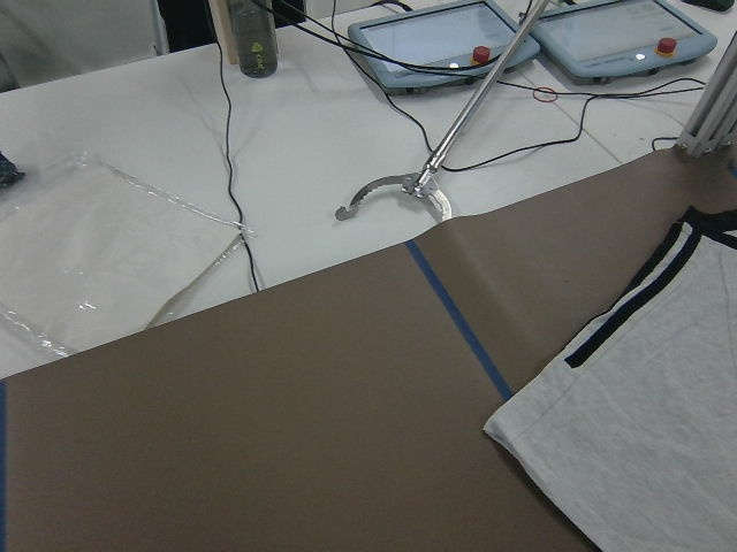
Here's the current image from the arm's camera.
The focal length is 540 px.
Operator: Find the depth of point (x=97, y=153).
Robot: 32.3 in
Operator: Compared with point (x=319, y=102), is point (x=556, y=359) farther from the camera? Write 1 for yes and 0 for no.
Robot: 0
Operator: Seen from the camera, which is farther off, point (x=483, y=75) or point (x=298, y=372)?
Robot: point (x=483, y=75)
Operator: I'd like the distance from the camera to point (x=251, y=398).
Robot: 18.3 in
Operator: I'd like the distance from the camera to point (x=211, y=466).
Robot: 16.9 in
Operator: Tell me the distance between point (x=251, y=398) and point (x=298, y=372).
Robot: 1.8 in
